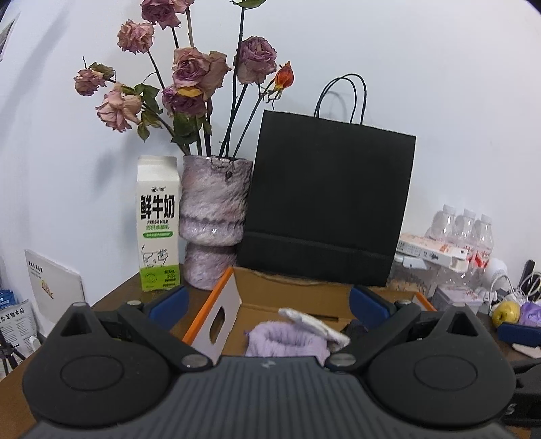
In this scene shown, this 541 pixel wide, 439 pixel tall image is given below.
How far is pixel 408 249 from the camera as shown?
39.5 centimetres

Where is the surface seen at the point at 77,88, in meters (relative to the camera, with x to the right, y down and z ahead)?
(-0.350, -0.249, 0.309)

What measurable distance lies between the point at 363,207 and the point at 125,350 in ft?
1.24

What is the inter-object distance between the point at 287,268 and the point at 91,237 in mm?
578

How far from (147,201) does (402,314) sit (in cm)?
38.2

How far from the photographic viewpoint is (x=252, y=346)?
0.25m

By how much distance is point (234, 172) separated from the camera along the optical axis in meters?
0.40

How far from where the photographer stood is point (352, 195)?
0.38m

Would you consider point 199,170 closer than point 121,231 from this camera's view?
Yes

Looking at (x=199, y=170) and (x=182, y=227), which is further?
(x=182, y=227)

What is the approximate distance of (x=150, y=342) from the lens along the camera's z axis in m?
0.07

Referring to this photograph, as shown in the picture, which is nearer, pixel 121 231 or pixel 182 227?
pixel 182 227

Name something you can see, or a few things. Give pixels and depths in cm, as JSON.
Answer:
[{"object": "brown table", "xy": [115, 297], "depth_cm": 36.2}, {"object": "black paper bag", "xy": [328, 203], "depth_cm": 38.6}, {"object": "milk carton", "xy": [157, 223], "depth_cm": 38.5}, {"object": "cardboard box", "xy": [221, 312], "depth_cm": 32.1}]

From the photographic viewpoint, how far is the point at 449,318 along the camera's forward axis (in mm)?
73

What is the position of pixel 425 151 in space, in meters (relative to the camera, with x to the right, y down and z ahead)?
(0.330, -0.155, 0.443)

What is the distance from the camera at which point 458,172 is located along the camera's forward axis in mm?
438

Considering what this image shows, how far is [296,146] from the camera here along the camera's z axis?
0.38m

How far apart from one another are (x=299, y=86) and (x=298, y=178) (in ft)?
0.72
